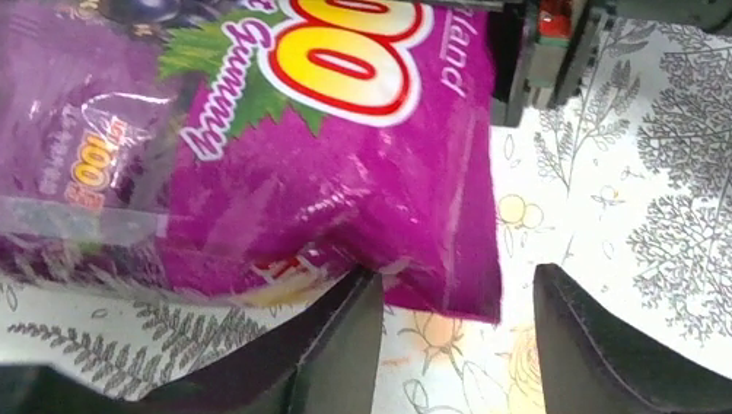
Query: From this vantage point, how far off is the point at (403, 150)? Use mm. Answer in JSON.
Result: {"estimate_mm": 126}
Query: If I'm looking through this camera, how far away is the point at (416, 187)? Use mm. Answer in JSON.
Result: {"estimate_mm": 125}
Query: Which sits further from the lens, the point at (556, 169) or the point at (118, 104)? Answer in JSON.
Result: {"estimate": "point at (556, 169)"}
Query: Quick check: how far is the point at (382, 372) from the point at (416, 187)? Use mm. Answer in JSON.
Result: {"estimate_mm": 91}
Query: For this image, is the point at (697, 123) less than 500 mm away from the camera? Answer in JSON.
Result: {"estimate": true}
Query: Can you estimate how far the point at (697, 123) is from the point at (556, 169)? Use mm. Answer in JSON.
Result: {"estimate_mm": 62}
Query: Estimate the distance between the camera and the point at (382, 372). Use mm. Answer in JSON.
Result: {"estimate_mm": 197}
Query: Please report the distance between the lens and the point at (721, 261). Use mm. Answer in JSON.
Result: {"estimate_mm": 212}
